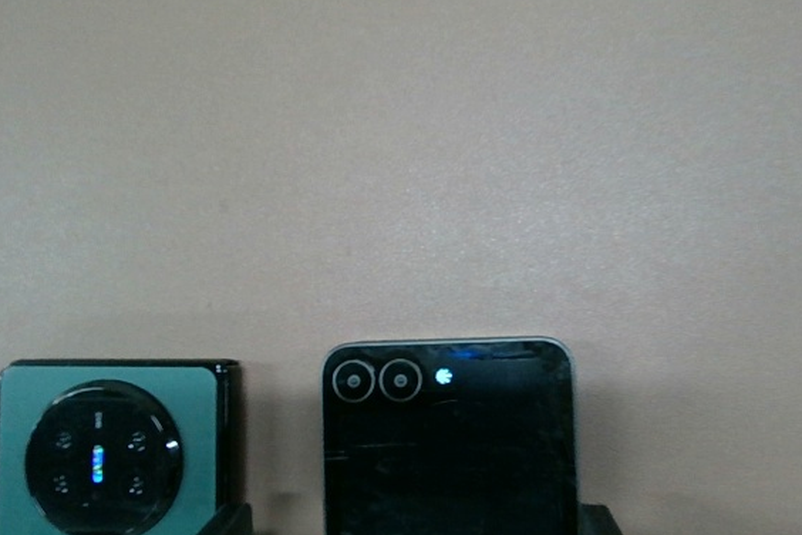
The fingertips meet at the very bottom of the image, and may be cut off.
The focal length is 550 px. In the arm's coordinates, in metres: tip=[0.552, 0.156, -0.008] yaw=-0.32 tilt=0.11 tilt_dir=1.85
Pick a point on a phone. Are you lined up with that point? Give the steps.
Phone: at (451, 438)
Going straight down, the gripper lands at: (416, 517)
Offset right in the image ≈ 0.012 m
Offset up in the image ≈ 0.026 m
Image right, in the arm's axes = (cos(yaw), sin(yaw)) = (cos(-0.32), sin(-0.32)) = (0.949, -0.315)
Image up, in the arm's axes = (-sin(yaw), cos(yaw)) = (0.315, 0.949)
Move = offset right · image right + offset up · image up = 0.012 · (0.949, -0.315) + 0.026 · (0.315, 0.949) = (0.020, 0.021) m
New position = tip + move = (0.552, 0.156) + (0.020, 0.021) = (0.572, 0.177) m
Distance to move = √(0.020² + 0.021²) = 0.029 m
Lined up (within 0.02 m)? 0.029 ≥ 0.02, so no
